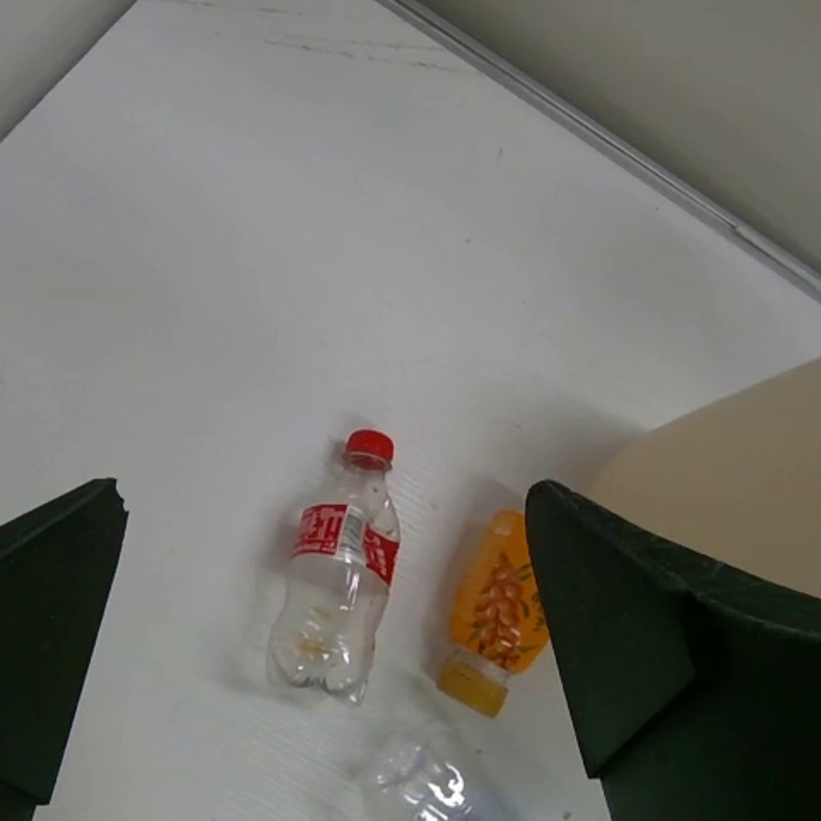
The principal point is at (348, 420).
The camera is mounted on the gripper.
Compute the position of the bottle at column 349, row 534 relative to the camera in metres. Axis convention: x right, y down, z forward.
0.001, 0.063, 0.371
